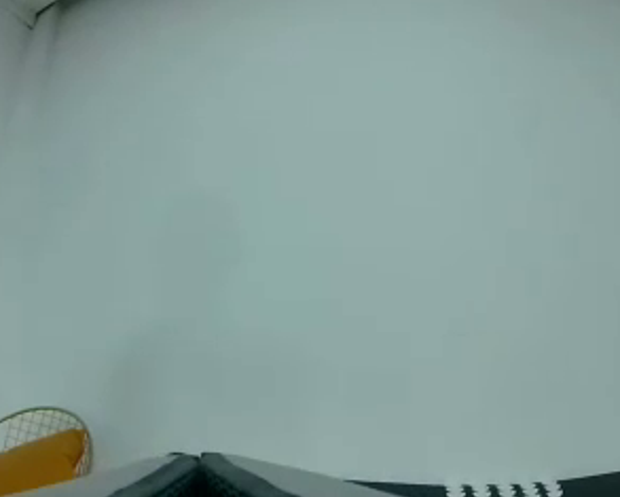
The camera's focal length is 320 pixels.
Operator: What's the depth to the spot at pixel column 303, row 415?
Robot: 75.4 cm
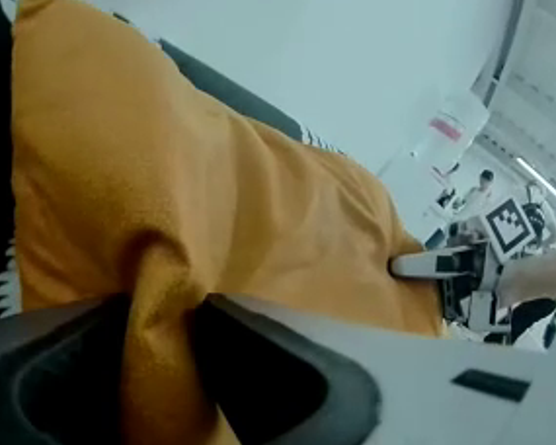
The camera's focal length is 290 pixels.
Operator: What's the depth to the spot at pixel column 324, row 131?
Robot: 85.2 cm
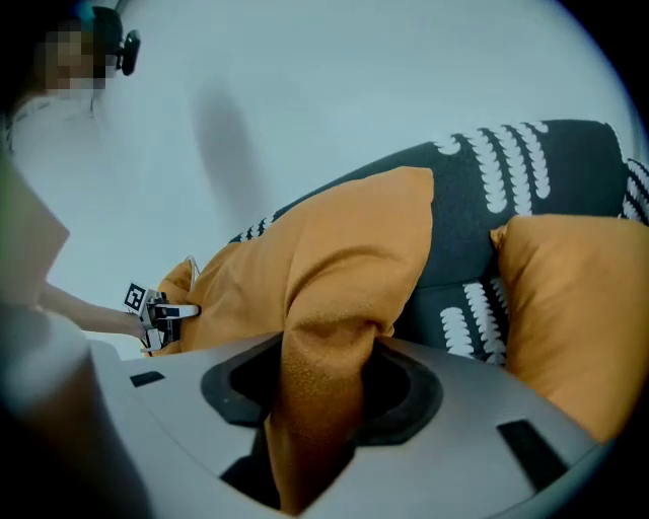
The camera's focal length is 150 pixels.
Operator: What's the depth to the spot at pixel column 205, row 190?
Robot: 47.7 cm
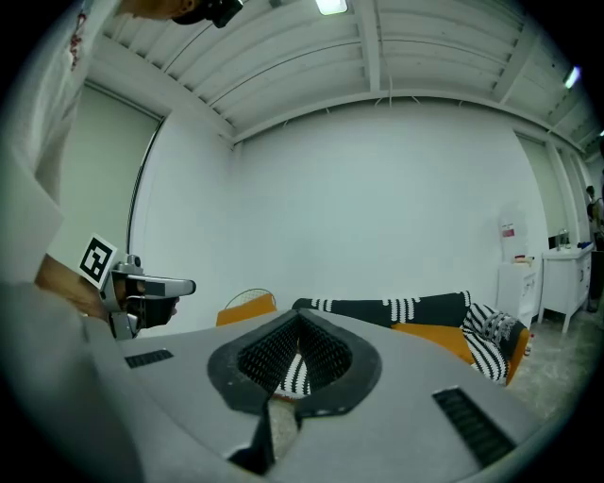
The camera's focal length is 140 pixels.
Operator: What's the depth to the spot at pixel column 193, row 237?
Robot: 124.9 cm
